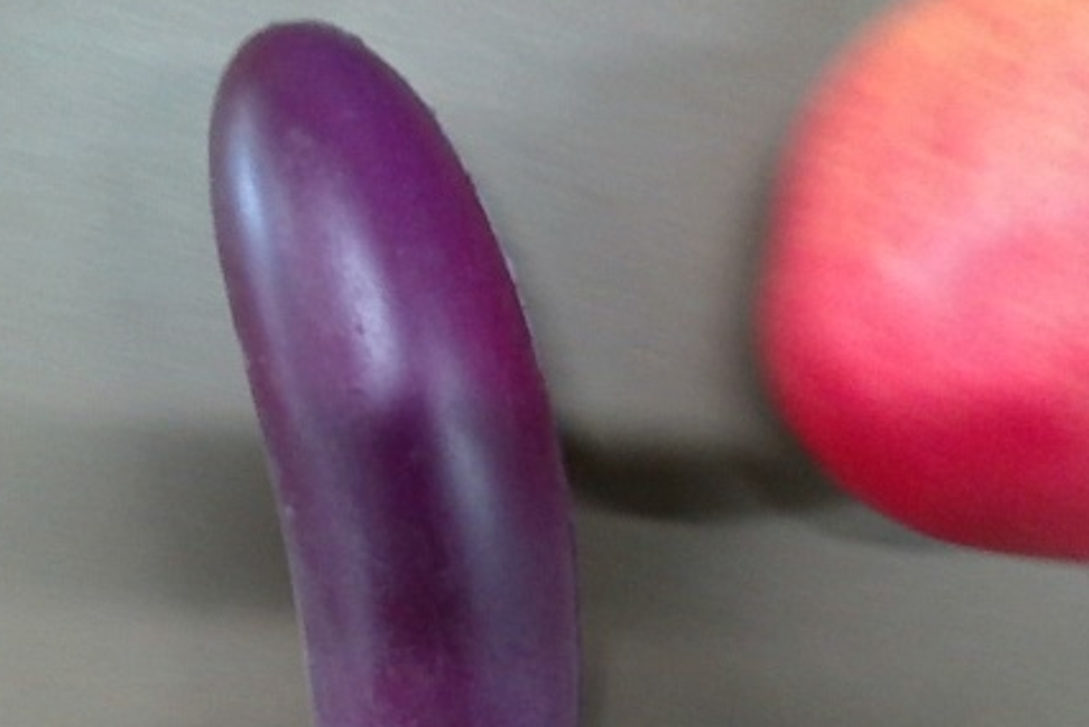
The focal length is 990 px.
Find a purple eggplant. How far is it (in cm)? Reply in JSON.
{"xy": [373, 297], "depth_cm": 10.2}
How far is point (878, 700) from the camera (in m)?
0.17
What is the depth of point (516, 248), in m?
0.15
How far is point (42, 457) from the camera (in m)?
0.15
